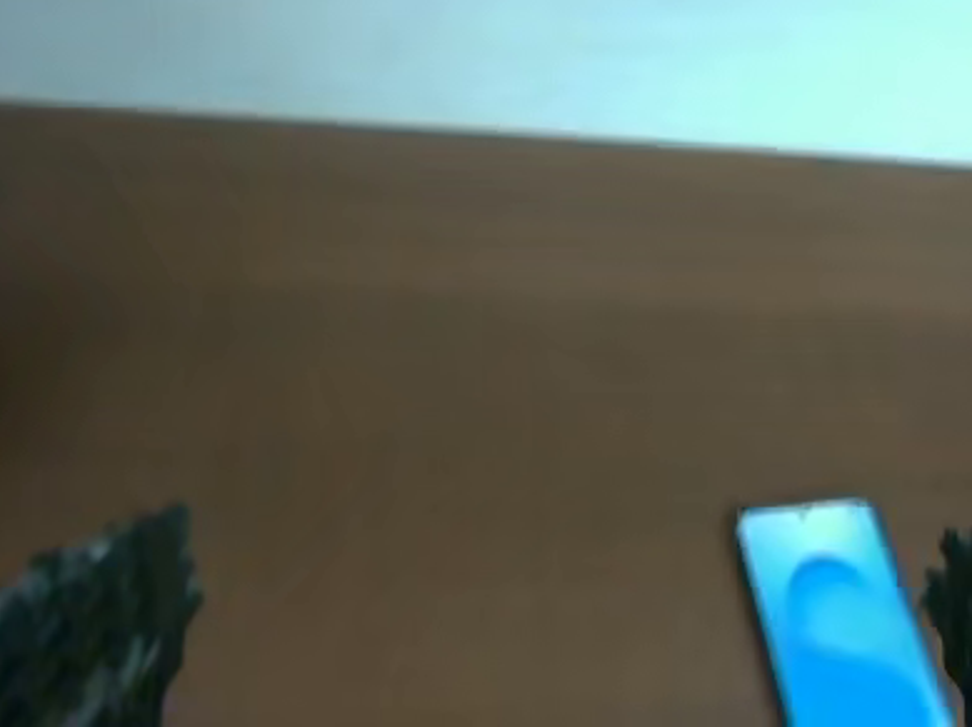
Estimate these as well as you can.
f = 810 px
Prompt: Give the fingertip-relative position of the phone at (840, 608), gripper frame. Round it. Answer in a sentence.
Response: Travel 5 in right, 10 in down and 8 in forward.

